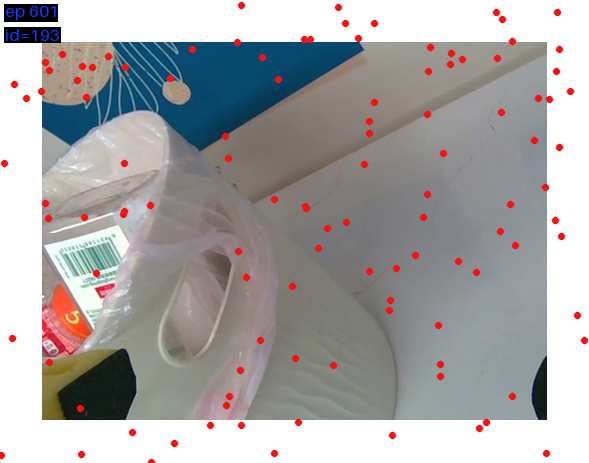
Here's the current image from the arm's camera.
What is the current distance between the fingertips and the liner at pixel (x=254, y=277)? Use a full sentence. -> Measured at the fingertips, my distance to the liner at pixel (x=254, y=277) is 13.7 cm.
